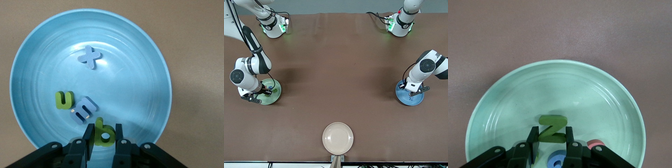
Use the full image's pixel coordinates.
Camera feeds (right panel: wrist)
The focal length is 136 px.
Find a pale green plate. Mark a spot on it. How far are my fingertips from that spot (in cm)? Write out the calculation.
Where the fingertips would meet: pixel (551, 133), depth ≈ 16.4 cm
Pale green plate: pixel (553, 63), depth ≈ 13.6 cm
Ahead = object depth − fingertip depth = 13.6 − 16.4 = -2.8 cm
Right of the fingertips ≈ 0.4 cm
Down from the fingertips ≈ -8.1 cm
Total distance = √(ahead² + right² + down²) = √((-2.8)² + 0.4² + (-8.1)²) = 8.6 cm
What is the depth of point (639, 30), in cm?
15.7
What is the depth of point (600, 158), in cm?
9.8
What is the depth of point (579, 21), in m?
0.153
